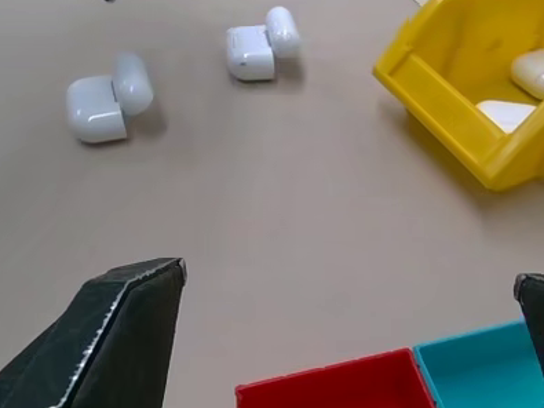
Comparing the spot at pixel <251, 192> and the spot at pixel <262, 112>, the smaller distance from the camera belongs to the spot at pixel <251, 192>.
The spot at pixel <298, 383> has a depth from the camera of 19.0 cm.
A string stretched from the spot at pixel <262, 112> to the spot at pixel <484, 352> would measure 20.0 cm.
From the lens, the spot at pixel <108, 290> is about 7.4 cm away.
The distance from the camera to the spot at pixel <434, 378> is 21.4 cm.
Looking through the camera, the spot at pixel <435, 346> is about 20.0 cm away.
The depth of the spot at pixel <484, 352> is 21.3 cm.
